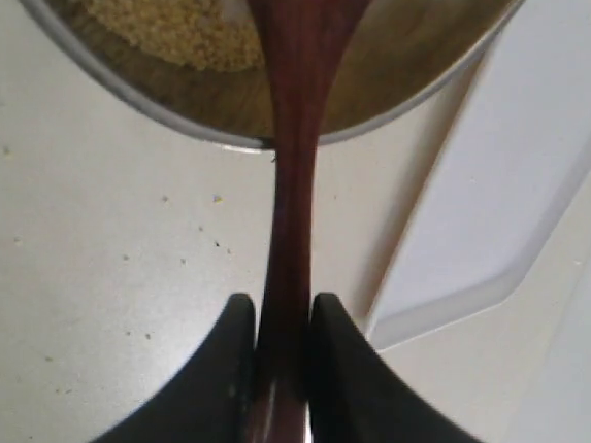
Say whether the spot at pixel (334, 315) sits closer to the lens than the spot at pixel (44, 54) does.
[A] Yes [B] No
-> [A]
What is the distance between the camera and the spot at pixel (98, 211)?
[A] 32.9 centimetres [B] 17.2 centimetres
-> [B]
I want the depth gap: how far behind the spot at pixel (1, 15) is the spot at pixel (262, 257)?
[A] 11.6 centimetres [B] 7.3 centimetres
-> [A]
Check: the spot at pixel (363, 281) nearer than 40 centimetres to camera?
[A] No [B] Yes
-> [B]
Is it more than 34 centimetres from the camera to the spot at pixel (171, 359)?
[A] No [B] Yes
-> [A]
For the log: distance between the spot at pixel (171, 359) and the spot at pixel (262, 257)?
[A] 3.4 centimetres [B] 6.5 centimetres
-> [B]
How far from the spot at pixel (334, 315) is the spot at pixel (363, 281)?
[A] 4.3 centimetres [B] 9.5 centimetres [C] 20.6 centimetres
-> [C]
